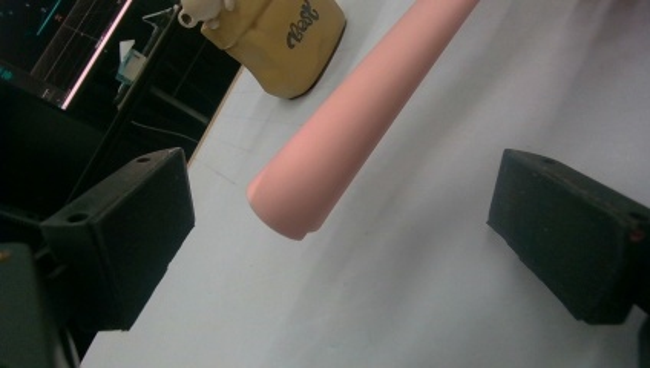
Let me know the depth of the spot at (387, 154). 15.6cm
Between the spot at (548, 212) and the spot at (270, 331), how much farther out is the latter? 9.6cm
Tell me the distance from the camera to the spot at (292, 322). 15.2cm
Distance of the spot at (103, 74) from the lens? 136.0cm
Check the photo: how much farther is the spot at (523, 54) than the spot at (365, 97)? 2.1cm
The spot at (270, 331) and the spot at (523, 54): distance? 16.1cm
